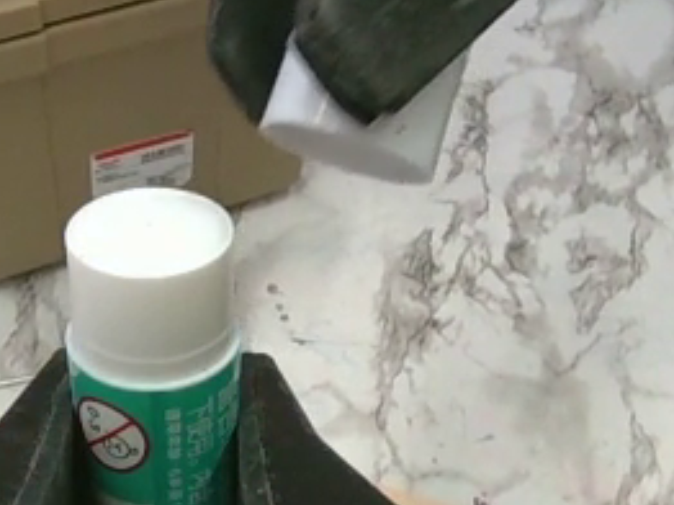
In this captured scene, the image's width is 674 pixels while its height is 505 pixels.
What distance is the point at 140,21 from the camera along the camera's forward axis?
42.0cm

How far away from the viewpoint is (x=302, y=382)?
0.508 m

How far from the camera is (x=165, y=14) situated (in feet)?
1.388

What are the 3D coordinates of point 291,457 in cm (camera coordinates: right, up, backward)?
(-0.5, -2.0, -10.1)

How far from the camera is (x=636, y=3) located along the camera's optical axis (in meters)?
0.756

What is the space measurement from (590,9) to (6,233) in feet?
1.506

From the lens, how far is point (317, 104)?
4.08 inches

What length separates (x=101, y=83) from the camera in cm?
44.5

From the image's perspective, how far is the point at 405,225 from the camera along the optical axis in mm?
586

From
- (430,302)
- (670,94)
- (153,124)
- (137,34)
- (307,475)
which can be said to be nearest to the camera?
(307,475)

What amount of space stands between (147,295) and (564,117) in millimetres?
595

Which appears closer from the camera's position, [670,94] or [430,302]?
[430,302]

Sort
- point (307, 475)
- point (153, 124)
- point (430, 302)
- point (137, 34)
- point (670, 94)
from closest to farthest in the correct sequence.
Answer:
1. point (307, 475)
2. point (137, 34)
3. point (153, 124)
4. point (430, 302)
5. point (670, 94)

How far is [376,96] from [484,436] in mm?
421

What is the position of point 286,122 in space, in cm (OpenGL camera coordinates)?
(-0.6, 1.4, -10.7)

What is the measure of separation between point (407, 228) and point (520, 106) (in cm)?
13.6

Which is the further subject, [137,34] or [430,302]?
[430,302]

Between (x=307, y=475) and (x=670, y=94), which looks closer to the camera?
(x=307, y=475)

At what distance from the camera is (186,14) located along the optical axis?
429mm

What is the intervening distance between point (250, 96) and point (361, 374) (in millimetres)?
408

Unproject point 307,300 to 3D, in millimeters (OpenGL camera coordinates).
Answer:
(-17, -25, -544)

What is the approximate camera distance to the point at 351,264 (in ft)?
1.851

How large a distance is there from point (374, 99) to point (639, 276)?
1.667 feet
